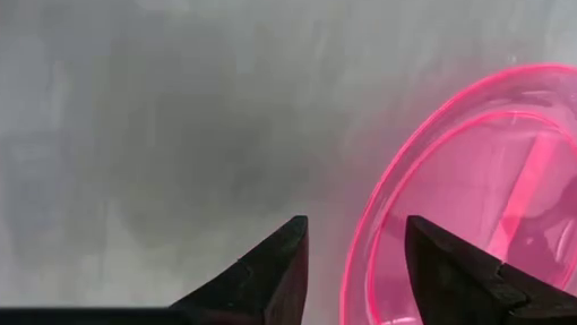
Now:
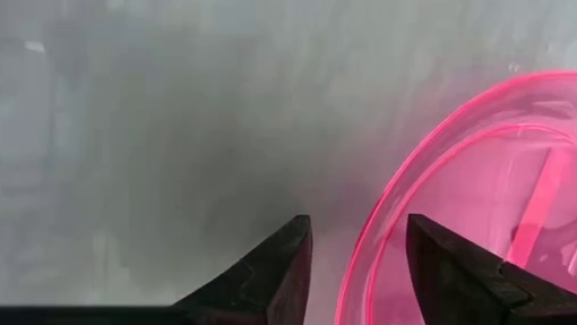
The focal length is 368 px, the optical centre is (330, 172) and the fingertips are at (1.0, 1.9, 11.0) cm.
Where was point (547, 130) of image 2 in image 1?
[535, 118]
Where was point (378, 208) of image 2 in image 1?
[376, 194]
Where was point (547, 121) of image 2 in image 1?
[533, 109]
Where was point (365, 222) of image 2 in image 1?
[364, 208]
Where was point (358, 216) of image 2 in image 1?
[356, 202]
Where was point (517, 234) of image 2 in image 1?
[503, 217]
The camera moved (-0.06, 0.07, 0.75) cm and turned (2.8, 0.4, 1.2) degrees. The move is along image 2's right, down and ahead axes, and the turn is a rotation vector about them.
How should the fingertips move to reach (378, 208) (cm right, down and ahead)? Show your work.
Same point in image 1: (376, 194)
Lens distortion: small
Without the rotation = (376, 194) rotated by (-2.8, -0.4, -1.2) degrees = (374, 211)
Shift in x = 374 − 378 = -4 px, too small to triangulate
Depth ≈ 12.2 cm
Right of the camera = (x − centre x) × depth / focal length = (378 − 330) × 12.2 / 368 = 1.6 cm
Down from the camera = (y − centre y) × depth / focal length = (208 − 172) × 12.2 / 368 = 1.2 cm
From the fingertips = (right, down, depth) − fingertips = (1.6, 1.2, 12.2) − (1.0, 1.9, 11.0) = (0.6, -0.7, 1.2) cm
Between the fingers? maybe
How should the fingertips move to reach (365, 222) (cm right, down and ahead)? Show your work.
Same point in image 1: (364, 208)
Lens distortion: small
Without the rotation = (364, 208) rotated by (-2.8, -0.4, -1.2) degrees = (363, 226)
Shift in y = 226 − 222 = 4 px, too small to triangulate
Depth ≈ 12.2 cm
Right of the camera = (x − centre x) × depth / focal length = (365 − 330) × 12.2 / 368 = 1.2 cm
Down from the camera = (y − centre y) × depth / focal length = (222 − 172) × 12.2 / 368 = 1.7 cm
From the fingertips = (right, down, depth) − fingertips = (1.2, 1.7, 12.2) − (1.0, 1.9, 11.0) = (0.2, -0.2, 1.2) cm
Between the fingers? maybe
